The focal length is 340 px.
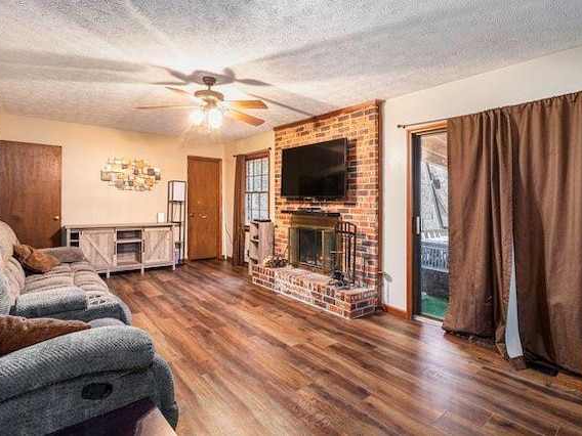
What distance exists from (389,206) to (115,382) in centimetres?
319

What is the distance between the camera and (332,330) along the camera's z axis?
327 centimetres

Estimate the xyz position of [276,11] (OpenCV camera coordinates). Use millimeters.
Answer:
(-91, -1276, 2109)

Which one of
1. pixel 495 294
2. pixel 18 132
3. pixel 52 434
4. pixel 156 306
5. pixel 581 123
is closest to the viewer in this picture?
pixel 52 434

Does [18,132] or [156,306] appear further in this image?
[18,132]

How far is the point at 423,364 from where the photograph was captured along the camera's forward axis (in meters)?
2.57

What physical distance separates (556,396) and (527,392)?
0.54 feet

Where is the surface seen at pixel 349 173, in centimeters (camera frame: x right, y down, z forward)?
(73, -55, 420)

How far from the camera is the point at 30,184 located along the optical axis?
512 centimetres

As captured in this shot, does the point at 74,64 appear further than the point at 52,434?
Yes

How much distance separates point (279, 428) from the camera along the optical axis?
1.85m

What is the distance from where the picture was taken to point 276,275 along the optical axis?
4.62 metres

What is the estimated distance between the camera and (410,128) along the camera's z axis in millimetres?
3625

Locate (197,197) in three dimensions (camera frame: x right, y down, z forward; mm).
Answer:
(-1849, -415, 6768)

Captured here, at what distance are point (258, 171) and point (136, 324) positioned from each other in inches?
145

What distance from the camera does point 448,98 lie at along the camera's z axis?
3303 mm

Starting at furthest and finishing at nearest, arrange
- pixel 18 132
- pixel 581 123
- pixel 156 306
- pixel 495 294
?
pixel 18 132
pixel 156 306
pixel 495 294
pixel 581 123

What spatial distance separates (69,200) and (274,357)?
15.1 feet

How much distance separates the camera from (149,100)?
4030mm

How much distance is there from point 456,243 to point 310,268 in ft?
6.56

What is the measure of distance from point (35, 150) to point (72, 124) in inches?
25.9

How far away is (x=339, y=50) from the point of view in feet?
8.73
